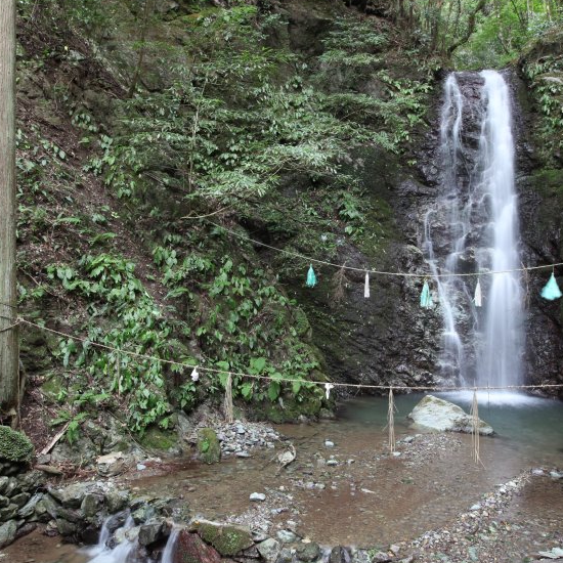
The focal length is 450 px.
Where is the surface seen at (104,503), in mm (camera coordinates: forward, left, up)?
(5397, 2128, -2673)

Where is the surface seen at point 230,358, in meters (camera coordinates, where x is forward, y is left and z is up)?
(8.54, 0.96, -1.46)

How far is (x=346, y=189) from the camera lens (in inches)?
503

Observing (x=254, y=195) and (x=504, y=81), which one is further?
(x=504, y=81)

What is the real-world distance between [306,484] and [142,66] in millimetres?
10628

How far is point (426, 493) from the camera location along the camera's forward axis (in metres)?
6.02

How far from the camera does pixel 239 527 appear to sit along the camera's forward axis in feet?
15.7

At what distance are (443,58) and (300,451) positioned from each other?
14.6m

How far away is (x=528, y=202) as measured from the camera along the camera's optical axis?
1237 centimetres

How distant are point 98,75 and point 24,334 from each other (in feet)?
23.7

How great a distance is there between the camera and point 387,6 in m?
17.3

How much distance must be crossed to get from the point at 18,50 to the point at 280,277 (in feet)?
25.3

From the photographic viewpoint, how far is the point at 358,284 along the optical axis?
38.3 feet

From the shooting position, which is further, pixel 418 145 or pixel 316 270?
pixel 418 145

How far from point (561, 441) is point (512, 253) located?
220 inches

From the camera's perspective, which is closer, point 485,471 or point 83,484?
point 83,484

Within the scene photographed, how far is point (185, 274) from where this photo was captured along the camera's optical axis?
28.7 feet

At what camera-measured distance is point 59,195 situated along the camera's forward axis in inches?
335

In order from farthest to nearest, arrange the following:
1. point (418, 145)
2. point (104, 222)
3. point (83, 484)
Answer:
point (418, 145) > point (104, 222) > point (83, 484)

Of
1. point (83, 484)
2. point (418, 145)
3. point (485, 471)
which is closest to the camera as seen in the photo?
point (83, 484)

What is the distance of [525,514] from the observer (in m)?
5.49

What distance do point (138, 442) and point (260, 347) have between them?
316cm

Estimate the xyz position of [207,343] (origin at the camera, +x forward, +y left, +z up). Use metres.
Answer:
(8.44, 1.38, -1.16)
